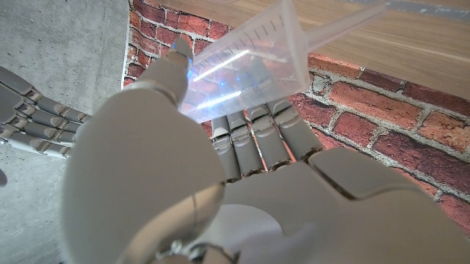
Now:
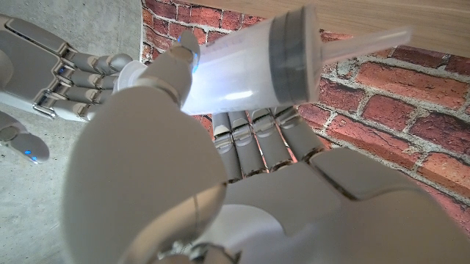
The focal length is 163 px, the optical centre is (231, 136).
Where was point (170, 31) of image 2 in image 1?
[158, 34]
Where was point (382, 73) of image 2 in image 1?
[351, 93]
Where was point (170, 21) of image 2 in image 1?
[158, 25]
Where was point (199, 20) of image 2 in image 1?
[187, 27]
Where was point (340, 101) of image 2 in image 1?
[314, 116]
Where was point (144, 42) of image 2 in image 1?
[129, 44]
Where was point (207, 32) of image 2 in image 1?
[194, 40]
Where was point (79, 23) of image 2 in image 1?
[60, 19]
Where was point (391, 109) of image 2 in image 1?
[357, 126]
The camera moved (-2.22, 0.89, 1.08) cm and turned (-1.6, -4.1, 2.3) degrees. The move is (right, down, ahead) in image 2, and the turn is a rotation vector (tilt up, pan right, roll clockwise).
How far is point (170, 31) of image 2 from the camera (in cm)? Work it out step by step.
Match in image 1: (158, 34)
Lens distortion: small, but non-square pixels can throw off triangulation
Depth by eye ≈ 81.8 cm
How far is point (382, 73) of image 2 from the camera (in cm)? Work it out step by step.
Match in image 1: (351, 93)
Lens distortion: small, but non-square pixels can throw off triangulation
Depth by eye ≈ 39.4 cm
